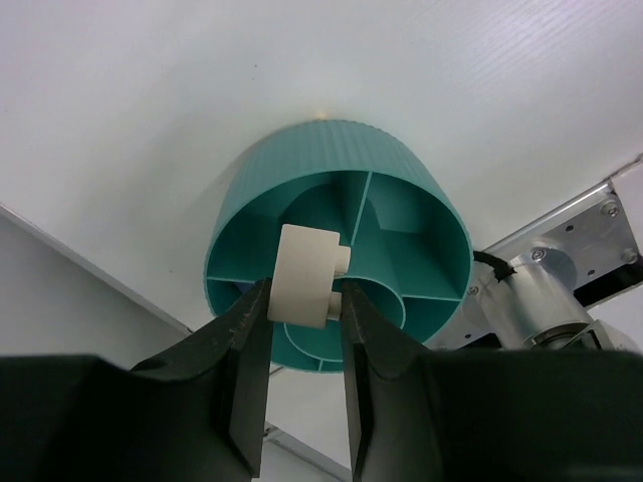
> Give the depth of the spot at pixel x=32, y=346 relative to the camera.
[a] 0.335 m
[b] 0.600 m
a
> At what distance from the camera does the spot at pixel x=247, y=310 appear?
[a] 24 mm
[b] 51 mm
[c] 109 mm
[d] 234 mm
c
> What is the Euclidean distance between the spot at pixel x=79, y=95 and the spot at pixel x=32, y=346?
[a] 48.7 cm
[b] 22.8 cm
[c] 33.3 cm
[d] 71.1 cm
b
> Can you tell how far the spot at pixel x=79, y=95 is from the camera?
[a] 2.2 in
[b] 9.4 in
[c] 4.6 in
b
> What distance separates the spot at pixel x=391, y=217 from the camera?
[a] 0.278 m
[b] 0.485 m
a
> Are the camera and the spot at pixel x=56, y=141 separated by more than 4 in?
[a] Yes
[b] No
a
